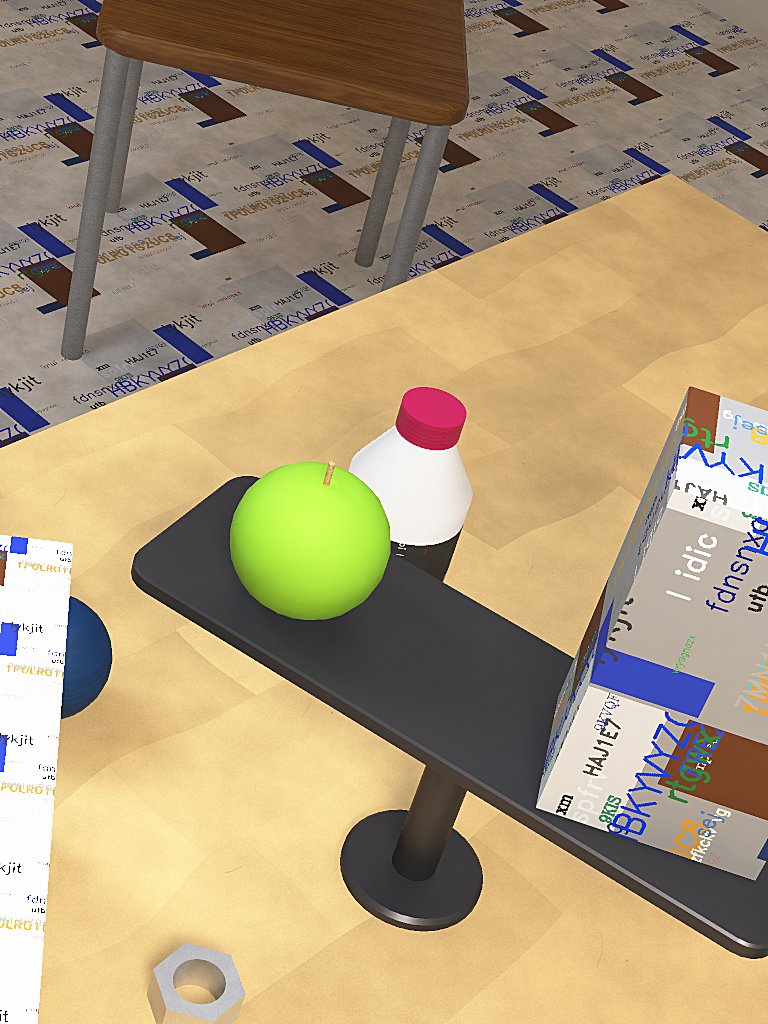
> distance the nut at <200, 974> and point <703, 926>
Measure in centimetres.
about 20.0 cm
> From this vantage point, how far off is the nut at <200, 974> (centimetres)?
about 70.9 cm
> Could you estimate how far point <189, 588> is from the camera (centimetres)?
about 71.6 cm
